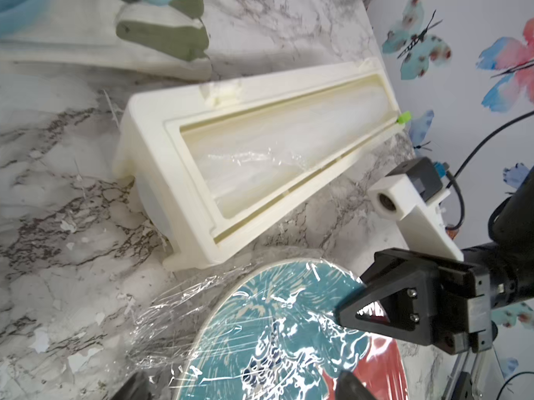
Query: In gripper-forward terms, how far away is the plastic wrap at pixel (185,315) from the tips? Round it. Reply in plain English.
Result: Along the gripper's pointing direction, the plastic wrap at pixel (185,315) lies ahead of the fingertips by 0.09 m.
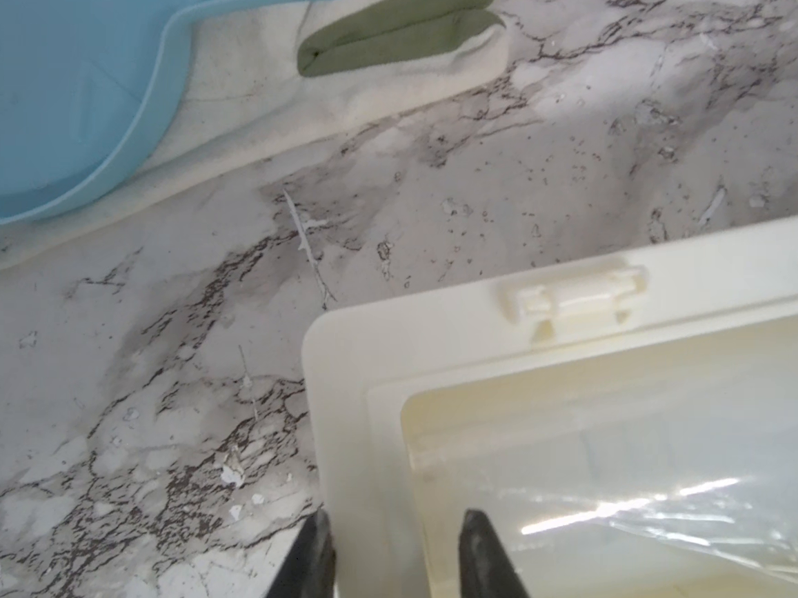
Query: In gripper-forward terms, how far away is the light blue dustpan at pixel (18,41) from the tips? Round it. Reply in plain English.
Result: Along the gripper's pointing direction, the light blue dustpan at pixel (18,41) lies ahead of the fingertips by 0.14 m.
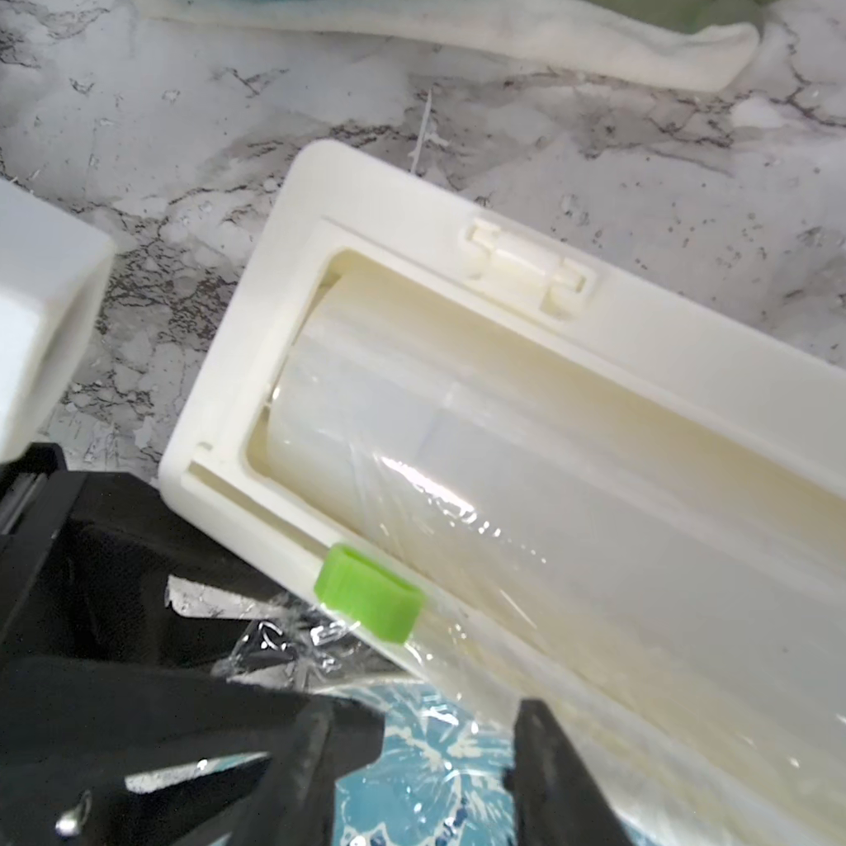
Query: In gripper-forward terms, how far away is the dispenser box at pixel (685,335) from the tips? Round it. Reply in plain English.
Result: Along the gripper's pointing direction, the dispenser box at pixel (685,335) lies ahead of the fingertips by 0.04 m.
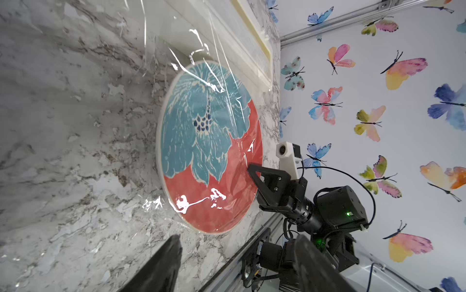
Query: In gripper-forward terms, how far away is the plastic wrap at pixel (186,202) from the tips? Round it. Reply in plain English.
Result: Along the gripper's pointing direction, the plastic wrap at pixel (186,202) lies ahead of the fingertips by 0.07 m.
